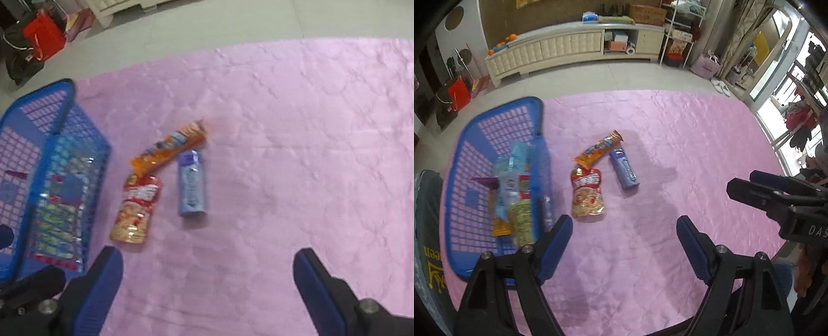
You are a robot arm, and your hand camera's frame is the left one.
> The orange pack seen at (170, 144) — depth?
About 13.4 inches
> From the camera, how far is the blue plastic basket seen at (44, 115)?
About 14.1 inches
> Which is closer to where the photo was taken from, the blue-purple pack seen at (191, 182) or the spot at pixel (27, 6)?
The blue-purple pack seen at (191, 182)
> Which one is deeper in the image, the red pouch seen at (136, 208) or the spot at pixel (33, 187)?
The red pouch seen at (136, 208)
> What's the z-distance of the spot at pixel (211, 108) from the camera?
About 14.9 inches
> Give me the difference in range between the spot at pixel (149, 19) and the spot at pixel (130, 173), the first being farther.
About 40.0 inches
